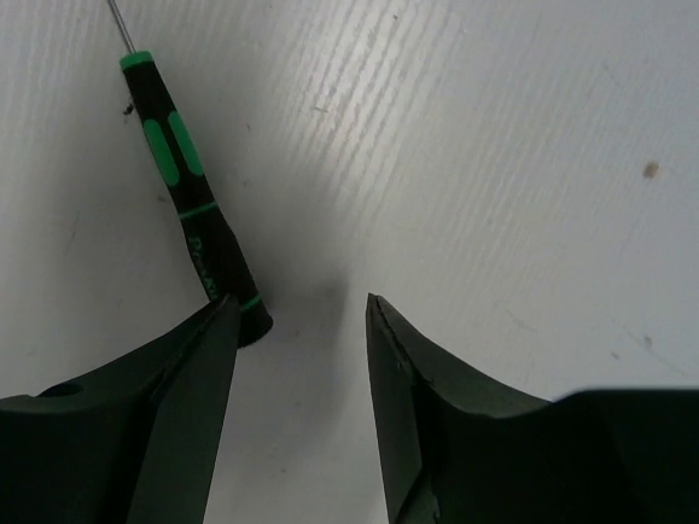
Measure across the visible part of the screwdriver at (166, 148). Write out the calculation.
Physical span ≈ 1.2 cm
Edge pixels: (152, 155), (190, 138)
Apparent span = sqrt((190 - 152)^2 + (155 - 138)^2) = 42 px
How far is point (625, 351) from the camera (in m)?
0.196
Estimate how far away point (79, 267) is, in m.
0.161
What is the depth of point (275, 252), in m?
0.168
